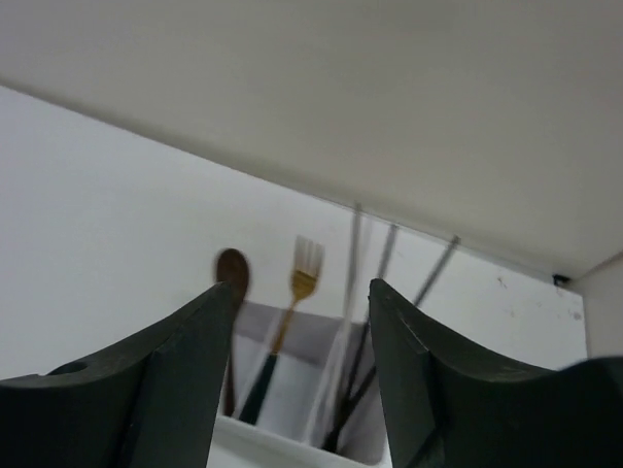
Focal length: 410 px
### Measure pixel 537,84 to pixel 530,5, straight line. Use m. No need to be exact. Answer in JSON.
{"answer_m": 0.07}

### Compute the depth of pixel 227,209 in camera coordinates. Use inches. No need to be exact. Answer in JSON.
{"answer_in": 19}

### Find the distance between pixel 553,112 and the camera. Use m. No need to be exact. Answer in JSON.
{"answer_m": 0.35}

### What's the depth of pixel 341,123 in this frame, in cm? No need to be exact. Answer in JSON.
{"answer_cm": 43}

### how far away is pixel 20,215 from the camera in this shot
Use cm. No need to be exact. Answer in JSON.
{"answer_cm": 44}

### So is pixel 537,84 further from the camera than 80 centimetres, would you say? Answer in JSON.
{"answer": false}

